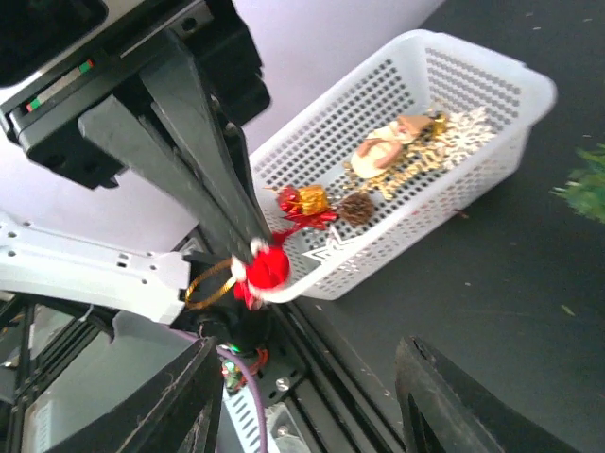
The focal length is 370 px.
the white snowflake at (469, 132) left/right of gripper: Right.
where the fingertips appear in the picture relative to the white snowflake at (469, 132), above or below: Below.
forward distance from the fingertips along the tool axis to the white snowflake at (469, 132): 38.3 cm.
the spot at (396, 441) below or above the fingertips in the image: Below.
